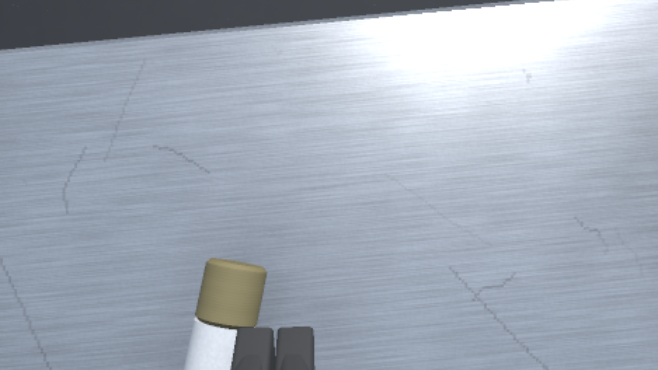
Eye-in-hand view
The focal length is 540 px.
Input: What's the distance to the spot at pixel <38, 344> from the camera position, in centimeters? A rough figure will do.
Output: 13cm
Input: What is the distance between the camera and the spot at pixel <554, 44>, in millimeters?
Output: 142mm
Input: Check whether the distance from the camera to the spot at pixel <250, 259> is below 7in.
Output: Yes
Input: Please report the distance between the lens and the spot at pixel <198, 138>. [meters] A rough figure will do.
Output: 0.14m
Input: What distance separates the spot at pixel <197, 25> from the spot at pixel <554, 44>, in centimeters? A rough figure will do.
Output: 99cm
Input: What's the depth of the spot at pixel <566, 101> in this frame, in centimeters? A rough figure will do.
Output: 14cm
